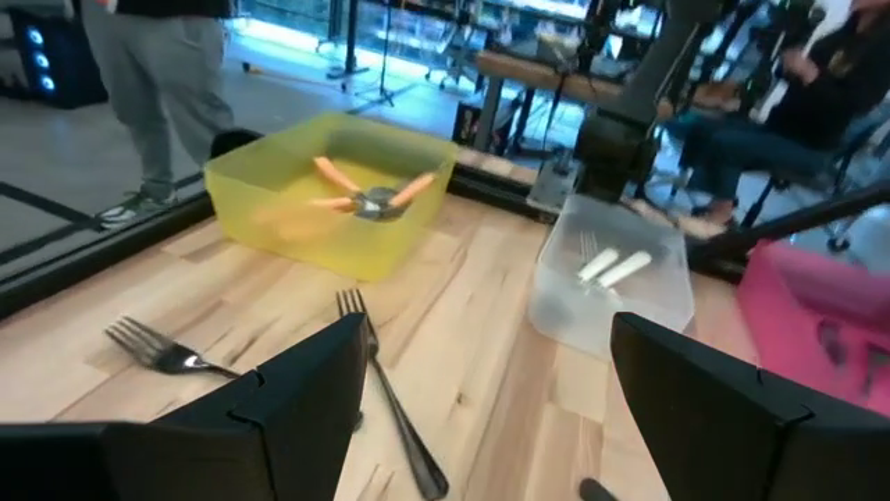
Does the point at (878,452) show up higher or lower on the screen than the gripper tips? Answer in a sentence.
In the frame, the point at (878,452) appears lower than the gripper tips.

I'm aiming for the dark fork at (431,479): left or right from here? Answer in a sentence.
Horizontally, the dark fork at (431,479) is offset from the gripper to the left.

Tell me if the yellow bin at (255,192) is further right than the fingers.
no

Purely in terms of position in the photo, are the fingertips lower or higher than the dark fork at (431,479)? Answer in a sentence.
In the photo, the fingertips appear higher than the dark fork at (431,479).

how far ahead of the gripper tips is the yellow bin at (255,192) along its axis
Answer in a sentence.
The forward offset of the yellow bin at (255,192) from the gripper's fingertips along the gripper's axis is 28.5 cm.

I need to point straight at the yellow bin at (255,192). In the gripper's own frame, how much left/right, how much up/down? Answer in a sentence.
It's 17.9 cm to the left and 2.6 cm down in the gripper's frame.

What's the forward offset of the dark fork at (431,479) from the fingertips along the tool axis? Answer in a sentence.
The approach-axis offset between the TCP and the dark fork at (431,479) is 10.6 cm.

